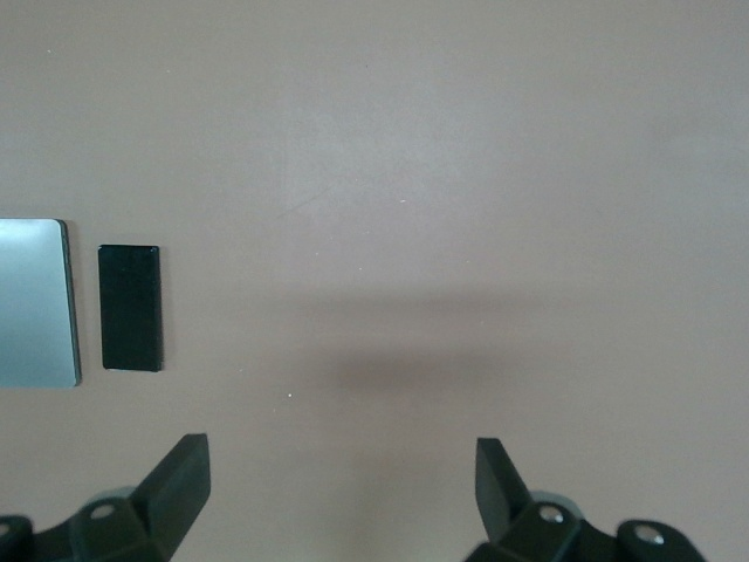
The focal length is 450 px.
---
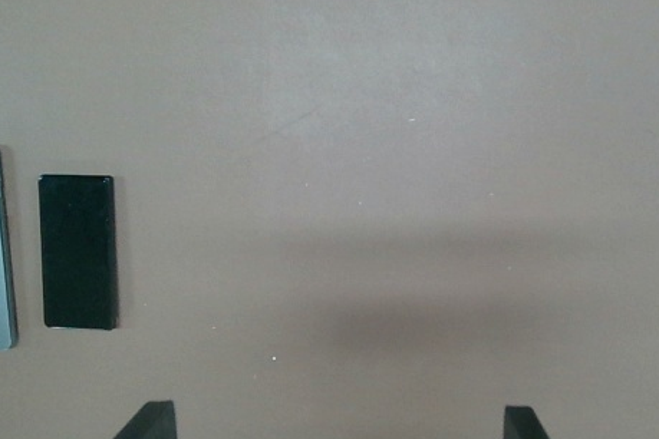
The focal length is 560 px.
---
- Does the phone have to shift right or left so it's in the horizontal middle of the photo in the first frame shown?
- right
